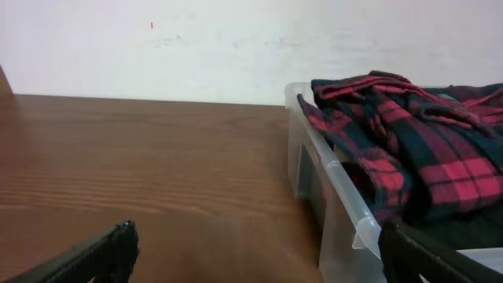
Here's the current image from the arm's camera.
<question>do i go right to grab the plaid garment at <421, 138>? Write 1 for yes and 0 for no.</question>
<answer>1</answer>
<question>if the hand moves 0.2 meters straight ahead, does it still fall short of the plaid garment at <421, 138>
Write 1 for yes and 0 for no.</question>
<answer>0</answer>
